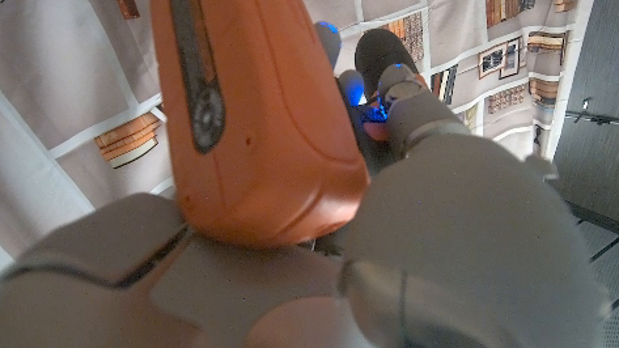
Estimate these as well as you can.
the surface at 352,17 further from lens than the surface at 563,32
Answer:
No
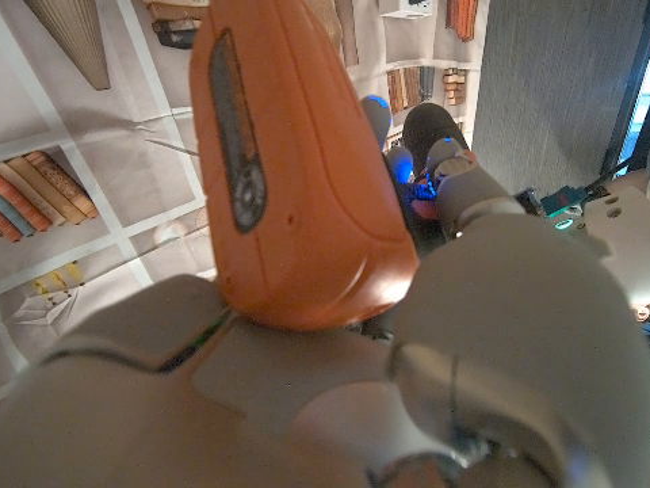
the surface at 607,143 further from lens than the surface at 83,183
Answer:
Yes
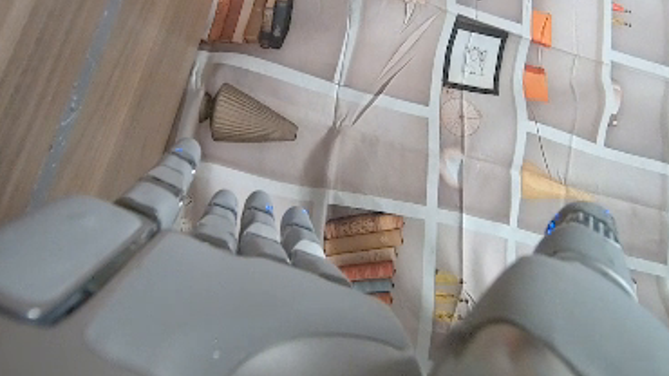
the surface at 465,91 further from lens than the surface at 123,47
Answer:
Yes
